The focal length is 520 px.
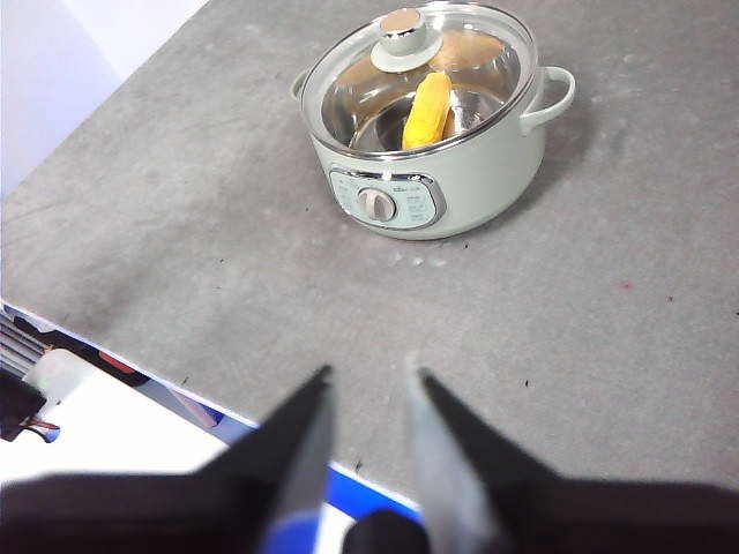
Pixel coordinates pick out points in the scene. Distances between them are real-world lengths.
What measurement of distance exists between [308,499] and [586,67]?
0.693m

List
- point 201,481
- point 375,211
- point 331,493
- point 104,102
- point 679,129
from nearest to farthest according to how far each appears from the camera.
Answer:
point 201,481 < point 331,493 < point 375,211 < point 679,129 < point 104,102

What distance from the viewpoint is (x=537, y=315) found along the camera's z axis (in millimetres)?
485

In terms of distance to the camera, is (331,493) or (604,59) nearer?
(331,493)

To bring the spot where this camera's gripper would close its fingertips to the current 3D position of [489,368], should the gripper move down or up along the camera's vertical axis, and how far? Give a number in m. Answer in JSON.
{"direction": "down", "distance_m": 0.058}

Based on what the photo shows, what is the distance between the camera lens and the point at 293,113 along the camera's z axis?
0.767 meters

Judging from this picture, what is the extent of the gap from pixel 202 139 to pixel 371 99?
32.9 cm

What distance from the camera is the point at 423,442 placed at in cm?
11.8

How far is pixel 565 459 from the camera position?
40.8 centimetres

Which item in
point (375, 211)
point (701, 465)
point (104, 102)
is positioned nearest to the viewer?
point (701, 465)

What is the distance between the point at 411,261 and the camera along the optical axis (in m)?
0.560

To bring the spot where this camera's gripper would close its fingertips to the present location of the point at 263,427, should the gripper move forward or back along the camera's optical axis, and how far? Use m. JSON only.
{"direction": "back", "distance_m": 0.038}

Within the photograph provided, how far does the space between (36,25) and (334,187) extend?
740 millimetres

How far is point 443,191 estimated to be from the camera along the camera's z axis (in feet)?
1.588

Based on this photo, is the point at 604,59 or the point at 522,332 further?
the point at 604,59

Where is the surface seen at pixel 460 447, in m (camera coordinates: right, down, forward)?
(0.014, 0.029, 0.089)

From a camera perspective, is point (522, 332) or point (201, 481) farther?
point (522, 332)

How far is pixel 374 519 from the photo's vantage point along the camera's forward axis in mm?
216

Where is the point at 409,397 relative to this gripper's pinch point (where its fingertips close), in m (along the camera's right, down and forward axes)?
(0.028, 0.086, 0.340)

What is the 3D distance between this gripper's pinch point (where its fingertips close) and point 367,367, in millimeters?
374

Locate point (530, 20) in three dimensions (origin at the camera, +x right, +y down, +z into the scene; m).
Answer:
(0.215, -0.363, 0.743)

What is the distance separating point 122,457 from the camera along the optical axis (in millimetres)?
521

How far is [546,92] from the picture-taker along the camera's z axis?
1.617 feet

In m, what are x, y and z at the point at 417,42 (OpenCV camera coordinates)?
(0.036, -0.219, 0.490)

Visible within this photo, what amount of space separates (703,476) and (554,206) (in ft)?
0.930

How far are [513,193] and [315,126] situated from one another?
0.212m

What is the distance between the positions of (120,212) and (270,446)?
2.458 ft
